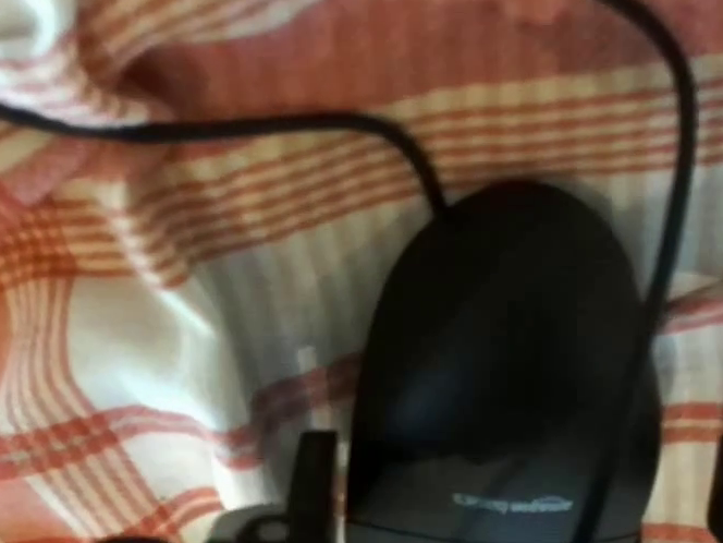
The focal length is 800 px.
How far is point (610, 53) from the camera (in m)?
0.13
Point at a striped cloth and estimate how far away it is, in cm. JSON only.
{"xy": [22, 326], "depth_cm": 15.5}
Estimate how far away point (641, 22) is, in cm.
12.7
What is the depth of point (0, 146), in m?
0.13
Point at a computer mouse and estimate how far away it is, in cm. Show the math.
Position in the image: (491, 402)
Edge pixels: (358, 388), (659, 436)
Apparent size = sqrt((659 - 358)^2 + (436 - 388)^2) = 305 px
True size: about 5.8 cm
Distance from the camera = focal length * true size / apparent size = 800 * 5.8 / 305 = 15.2 cm
